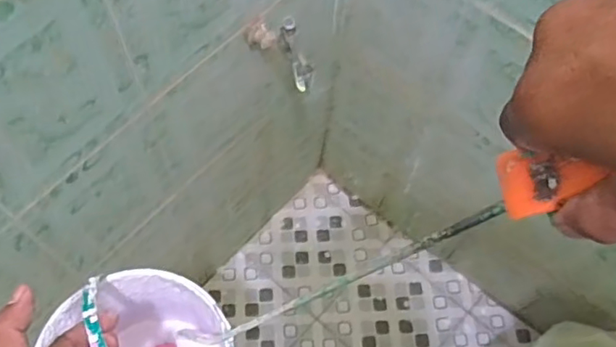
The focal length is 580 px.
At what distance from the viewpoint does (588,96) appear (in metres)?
0.161

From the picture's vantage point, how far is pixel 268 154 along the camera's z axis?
1.165 meters

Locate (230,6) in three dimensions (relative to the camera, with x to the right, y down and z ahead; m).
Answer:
(-0.095, -0.201, 0.718)

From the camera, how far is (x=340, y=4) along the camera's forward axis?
0.980 m

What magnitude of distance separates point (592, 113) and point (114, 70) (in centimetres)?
54.7

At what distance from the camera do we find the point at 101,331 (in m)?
0.387

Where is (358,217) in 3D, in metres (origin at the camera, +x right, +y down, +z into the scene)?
(0.125, 0.113, 1.451)

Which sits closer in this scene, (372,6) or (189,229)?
(372,6)

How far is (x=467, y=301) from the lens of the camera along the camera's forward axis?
137.2 cm

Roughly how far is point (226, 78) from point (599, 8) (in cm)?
69.0

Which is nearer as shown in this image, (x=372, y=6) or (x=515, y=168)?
(x=515, y=168)

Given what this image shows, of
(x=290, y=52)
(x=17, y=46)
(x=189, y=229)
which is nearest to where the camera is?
(x=17, y=46)

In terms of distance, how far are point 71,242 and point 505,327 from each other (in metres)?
1.018

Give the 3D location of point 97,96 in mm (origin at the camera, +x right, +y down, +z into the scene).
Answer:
(-228, -82, 621)

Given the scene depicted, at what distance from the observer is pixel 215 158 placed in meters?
0.972

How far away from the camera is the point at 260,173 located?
1.193 meters

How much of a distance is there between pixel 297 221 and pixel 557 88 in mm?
1284

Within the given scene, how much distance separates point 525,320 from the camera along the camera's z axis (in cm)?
133.0

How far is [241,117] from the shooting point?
0.961 metres

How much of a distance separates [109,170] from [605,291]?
901 mm

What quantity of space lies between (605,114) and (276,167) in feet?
3.688

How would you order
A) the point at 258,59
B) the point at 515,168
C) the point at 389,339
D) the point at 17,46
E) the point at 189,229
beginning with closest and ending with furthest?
the point at 515,168, the point at 17,46, the point at 258,59, the point at 189,229, the point at 389,339

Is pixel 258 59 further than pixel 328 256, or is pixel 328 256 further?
pixel 328 256
